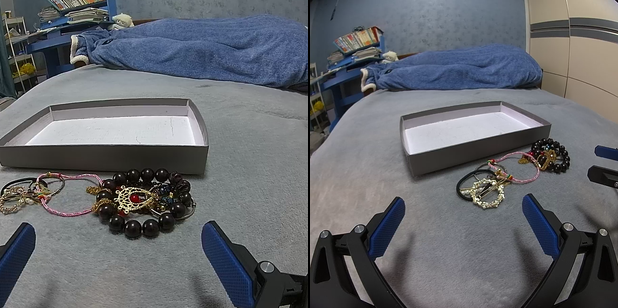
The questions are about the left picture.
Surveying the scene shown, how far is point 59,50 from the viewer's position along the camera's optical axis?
1.79 metres

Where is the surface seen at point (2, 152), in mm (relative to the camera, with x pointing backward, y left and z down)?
(-235, 210, -5)

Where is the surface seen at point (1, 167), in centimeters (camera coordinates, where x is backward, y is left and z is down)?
(-25.5, 23.2, 1.8)

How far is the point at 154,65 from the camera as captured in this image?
969mm

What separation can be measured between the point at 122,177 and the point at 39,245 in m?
0.10

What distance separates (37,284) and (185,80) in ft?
2.58

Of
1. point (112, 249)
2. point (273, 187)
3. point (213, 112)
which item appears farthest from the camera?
point (213, 112)

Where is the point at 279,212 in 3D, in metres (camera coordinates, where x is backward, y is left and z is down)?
(-0.181, -0.133, 0.056)

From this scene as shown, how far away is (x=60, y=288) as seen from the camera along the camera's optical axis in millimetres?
113

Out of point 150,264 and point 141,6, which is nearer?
point 150,264

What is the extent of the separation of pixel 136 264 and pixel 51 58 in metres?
2.11

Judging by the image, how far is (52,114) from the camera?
0.40 metres

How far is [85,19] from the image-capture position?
1.13 m

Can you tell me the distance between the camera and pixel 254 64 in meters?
0.82

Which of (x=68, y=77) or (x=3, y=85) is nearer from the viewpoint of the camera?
(x=68, y=77)

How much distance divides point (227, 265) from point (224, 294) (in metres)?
0.06

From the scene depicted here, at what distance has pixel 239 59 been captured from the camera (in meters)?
0.86

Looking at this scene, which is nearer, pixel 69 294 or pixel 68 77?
pixel 69 294

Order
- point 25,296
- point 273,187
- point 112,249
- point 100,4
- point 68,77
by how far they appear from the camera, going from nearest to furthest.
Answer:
point 25,296 → point 112,249 → point 273,187 → point 68,77 → point 100,4

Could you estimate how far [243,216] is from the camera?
0.18m

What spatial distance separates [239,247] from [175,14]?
6.128ft

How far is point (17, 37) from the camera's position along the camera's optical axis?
62.83 inches

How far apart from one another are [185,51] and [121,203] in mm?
933
